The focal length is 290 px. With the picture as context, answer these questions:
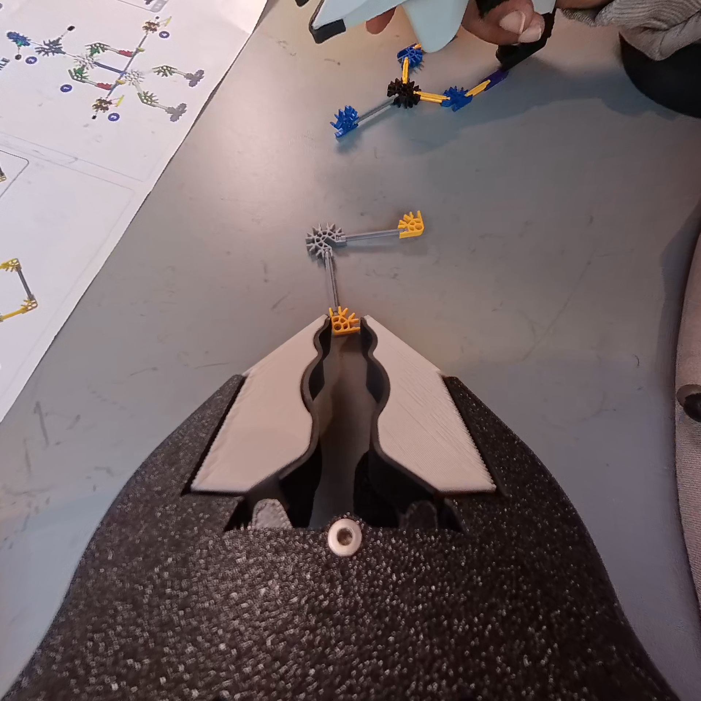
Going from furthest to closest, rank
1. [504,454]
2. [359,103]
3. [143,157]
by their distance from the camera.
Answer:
[359,103], [143,157], [504,454]

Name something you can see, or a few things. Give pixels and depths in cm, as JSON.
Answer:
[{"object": "grey star connector", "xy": [323, 240], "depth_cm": 16.9}, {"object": "yellow corner connector", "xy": [343, 321], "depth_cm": 15.6}, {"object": "grey table", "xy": [493, 341], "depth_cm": 16.3}]

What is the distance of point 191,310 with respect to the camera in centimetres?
15.5

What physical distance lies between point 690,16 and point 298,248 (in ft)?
0.968

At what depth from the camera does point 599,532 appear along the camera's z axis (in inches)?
5.57

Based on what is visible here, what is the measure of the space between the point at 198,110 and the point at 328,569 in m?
0.254

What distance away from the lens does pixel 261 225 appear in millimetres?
171

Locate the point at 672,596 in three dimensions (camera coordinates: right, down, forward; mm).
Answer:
(149, 114, 136)

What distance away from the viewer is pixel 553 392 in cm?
15.8

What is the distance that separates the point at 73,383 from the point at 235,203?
4.95 inches

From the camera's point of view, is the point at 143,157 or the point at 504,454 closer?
the point at 504,454

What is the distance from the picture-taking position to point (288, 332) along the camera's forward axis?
15.6cm

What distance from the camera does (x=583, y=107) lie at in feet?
0.695

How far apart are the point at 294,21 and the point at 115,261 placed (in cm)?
21.7

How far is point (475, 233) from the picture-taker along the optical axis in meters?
0.180

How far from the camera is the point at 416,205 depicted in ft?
0.596

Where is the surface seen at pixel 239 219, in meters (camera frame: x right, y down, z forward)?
(-0.064, -0.076, 0.171)

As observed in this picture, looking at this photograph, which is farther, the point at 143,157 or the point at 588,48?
the point at 588,48
